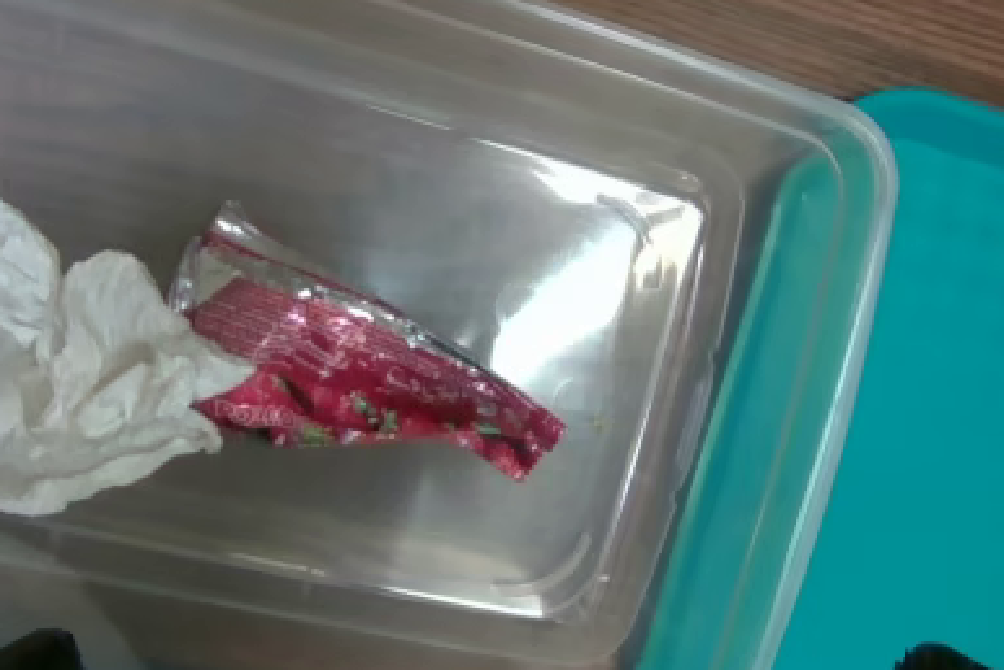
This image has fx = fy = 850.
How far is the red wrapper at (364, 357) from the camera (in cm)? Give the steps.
Real size ≈ 5.0 cm
Opposite edges: (310, 442), (396, 309)
Size in pixels = √((396 - 310)² + (442 - 309)²) = 158 px
Distance = focal length · real size / size in pixels = 850 · 5.0 / 158 = 26.9 cm
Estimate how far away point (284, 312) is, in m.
0.249
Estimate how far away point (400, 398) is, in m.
0.263
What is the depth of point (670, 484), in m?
0.308
